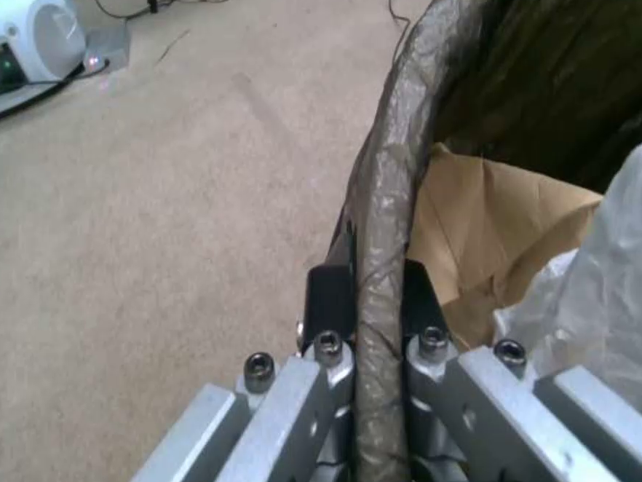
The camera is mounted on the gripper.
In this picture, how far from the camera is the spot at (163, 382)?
594 millimetres
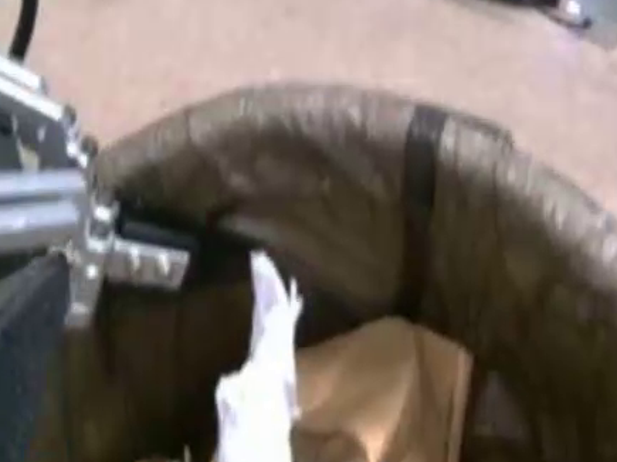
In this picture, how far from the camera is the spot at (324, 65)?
1280 millimetres
